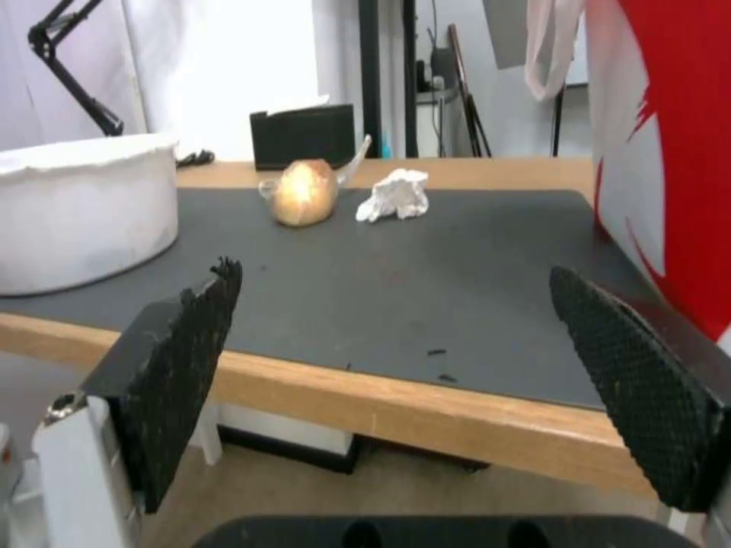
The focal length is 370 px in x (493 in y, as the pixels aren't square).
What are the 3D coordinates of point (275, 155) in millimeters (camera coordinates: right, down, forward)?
(-210, -202, 856)

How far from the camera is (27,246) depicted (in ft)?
1.128

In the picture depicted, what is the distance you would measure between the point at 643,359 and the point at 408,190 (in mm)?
399

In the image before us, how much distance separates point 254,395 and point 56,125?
1328 mm

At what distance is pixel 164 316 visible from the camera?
3.55 inches

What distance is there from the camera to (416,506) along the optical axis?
1.110 meters

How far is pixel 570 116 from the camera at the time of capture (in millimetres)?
2715

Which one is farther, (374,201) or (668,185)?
(374,201)

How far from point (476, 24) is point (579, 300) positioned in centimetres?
303.1

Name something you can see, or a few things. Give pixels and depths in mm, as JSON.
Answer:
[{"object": "black tissue box", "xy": [304, 135], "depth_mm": 833}, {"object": "beige ball", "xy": [304, 192], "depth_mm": 465}, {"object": "white bowl", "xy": [76, 209], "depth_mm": 341}, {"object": "takeout bag", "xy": [671, 151], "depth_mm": 189}, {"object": "crumpled white tissue", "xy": [397, 196], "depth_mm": 471}]

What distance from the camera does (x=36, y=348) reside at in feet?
1.076

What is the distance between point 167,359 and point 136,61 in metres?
1.194

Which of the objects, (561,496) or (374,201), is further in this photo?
(561,496)

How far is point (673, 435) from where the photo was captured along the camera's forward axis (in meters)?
0.075

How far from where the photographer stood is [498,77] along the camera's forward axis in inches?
108.80

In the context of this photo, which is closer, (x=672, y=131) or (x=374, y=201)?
(x=672, y=131)

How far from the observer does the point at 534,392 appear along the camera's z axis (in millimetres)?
212

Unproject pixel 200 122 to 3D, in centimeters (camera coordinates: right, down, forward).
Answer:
(-45.2, -30.6, 100.9)
